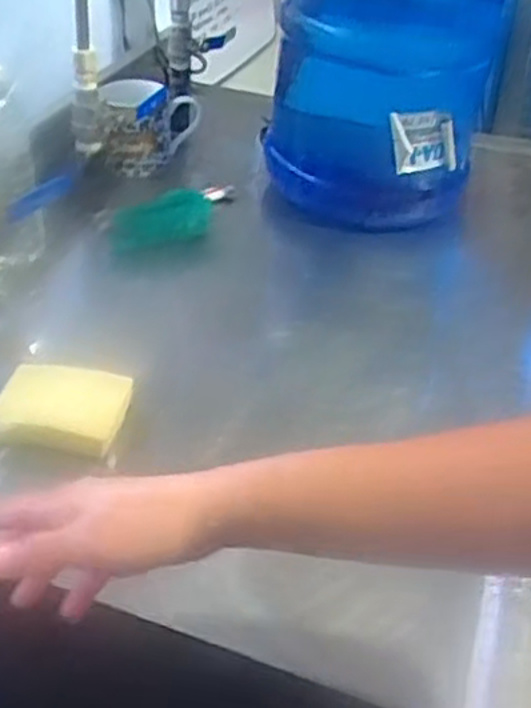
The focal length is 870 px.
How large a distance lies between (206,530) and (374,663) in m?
0.20

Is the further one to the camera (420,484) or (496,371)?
(496,371)

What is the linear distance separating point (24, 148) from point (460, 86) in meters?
0.49

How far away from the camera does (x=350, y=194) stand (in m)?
0.97

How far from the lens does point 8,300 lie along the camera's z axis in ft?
2.88

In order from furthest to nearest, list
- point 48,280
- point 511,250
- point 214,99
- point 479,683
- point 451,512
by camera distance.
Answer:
point 214,99 → point 511,250 → point 48,280 → point 479,683 → point 451,512

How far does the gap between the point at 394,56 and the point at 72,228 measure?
405 millimetres

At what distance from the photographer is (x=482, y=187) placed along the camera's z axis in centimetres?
111.8

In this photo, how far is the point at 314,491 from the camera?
452 mm

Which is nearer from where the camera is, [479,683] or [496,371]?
[479,683]

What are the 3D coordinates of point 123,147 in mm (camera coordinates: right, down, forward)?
(-171, -248, 1022)

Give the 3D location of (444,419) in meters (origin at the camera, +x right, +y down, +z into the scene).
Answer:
(0.161, 0.058, 0.790)

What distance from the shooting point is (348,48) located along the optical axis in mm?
932

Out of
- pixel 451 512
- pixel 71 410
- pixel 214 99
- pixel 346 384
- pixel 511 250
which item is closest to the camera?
pixel 451 512

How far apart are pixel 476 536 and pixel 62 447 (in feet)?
1.17

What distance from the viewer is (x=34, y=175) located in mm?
870

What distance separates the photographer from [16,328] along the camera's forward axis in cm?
85.4

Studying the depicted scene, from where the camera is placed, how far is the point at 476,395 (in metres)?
0.80

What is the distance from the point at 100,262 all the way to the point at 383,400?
0.34 meters

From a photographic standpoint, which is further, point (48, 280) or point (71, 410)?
point (48, 280)

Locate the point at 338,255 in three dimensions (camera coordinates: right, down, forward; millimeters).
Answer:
(83, -112, 979)

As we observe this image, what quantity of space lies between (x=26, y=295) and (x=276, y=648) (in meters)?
0.47

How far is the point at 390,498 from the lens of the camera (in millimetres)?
450
